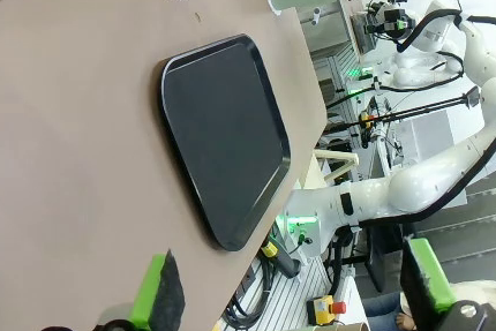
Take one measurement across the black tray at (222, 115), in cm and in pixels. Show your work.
Real size ≈ 26.6 cm
Edges: (199, 48), (257, 223)
Size in the image = √((257 - 199)² + (223 - 48)²) = 184 px
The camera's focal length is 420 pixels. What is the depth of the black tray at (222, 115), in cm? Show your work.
Distance = focal length × real size / size in the image = 420 × 26.6 / 184 = 60.7 cm
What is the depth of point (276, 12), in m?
0.95
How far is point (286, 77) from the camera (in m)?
0.91
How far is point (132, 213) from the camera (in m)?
0.38
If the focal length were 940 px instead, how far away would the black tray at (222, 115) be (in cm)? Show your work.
Distance = focal length × real size / size in the image = 940 × 26.6 / 184 = 135.9 cm
